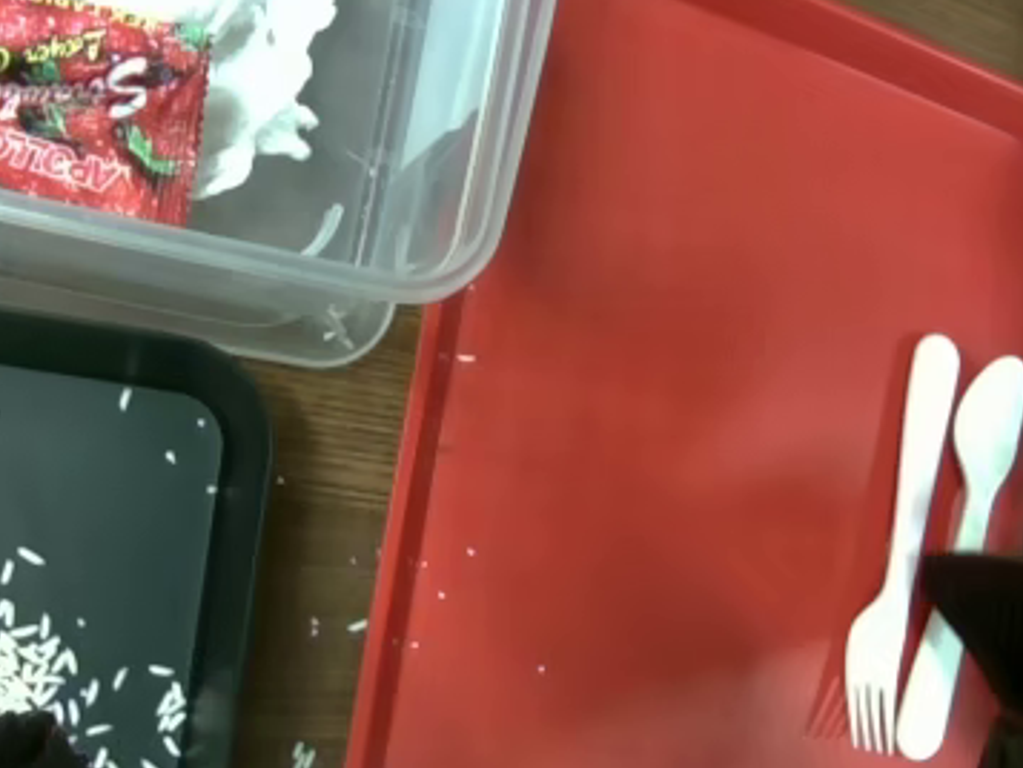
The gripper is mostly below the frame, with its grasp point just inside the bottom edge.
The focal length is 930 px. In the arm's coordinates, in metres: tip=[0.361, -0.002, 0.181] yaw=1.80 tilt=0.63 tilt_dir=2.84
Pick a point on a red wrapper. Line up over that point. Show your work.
Red wrapper: pixel (10, 87)
Going straight down, the gripper lands at: (301, 592)
Error right in the image ≈ -0.077 m
Error up in the image ≈ 0.124 m
Image right, in the arm's axes = (cos(yaw), sin(yaw)) = (cos(1.80), sin(1.80)) = (-0.227, 0.974)
Image up, in the arm's axes = (-sin(yaw), cos(yaw)) = (-0.974, -0.227)
Move = error right * image right + error up * image up = -0.077 * (-0.227, 0.974) + 0.124 * (-0.974, -0.227) = (-0.103, -0.103) m
New position = tip + move = (0.361, -0.002) + (-0.103, -0.103) = (0.258, -0.105) m
Length of the move = sqrt((-0.103)^2 + (-0.103)^2) = 0.146 m
Lined up already (within 0.02 m)? 0.146 >= 0.02, so no
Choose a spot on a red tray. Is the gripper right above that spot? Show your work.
Red tray: pixel (806, 196)
Going straight down, the gripper lands at: (301, 592)
Error right in the image ≈ 0.179 m
Error up in the image ≈ 0.143 m
Image right, in the arm's axes = (cos(yaw), sin(yaw)) = (cos(1.80), sin(1.80)) = (-0.227, 0.974)
Image up, in the arm's axes = (-sin(yaw), cos(yaw)) = (-0.974, -0.227)
Move = error right * image right + error up * image up = 0.179 * (-0.227, 0.974) + 0.143 * (-0.974, -0.227) = (-0.180, 0.142) m
New position = tip + move = (0.361, -0.002) + (-0.180, 0.142) = (0.181, 0.140) m
Length of the move = sqrt((-0.180)^2 + 0.142^2) = 0.229 m
Lined up (within 0.02 m)? 0.229 >= 0.02, so no
